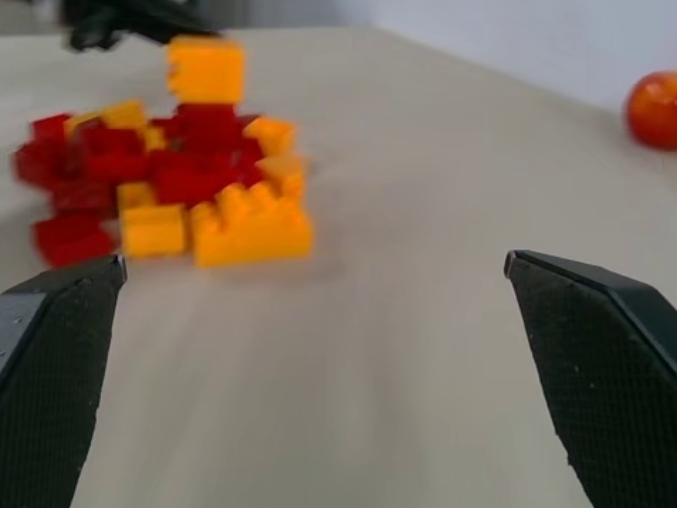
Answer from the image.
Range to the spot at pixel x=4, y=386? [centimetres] 5.9 centimetres
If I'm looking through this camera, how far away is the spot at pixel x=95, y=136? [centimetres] 30.8 centimetres
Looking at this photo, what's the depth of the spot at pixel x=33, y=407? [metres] 0.064 metres
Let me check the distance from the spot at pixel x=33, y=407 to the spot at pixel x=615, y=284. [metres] 0.077 metres
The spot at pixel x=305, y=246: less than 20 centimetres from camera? no
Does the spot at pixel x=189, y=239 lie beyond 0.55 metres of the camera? no
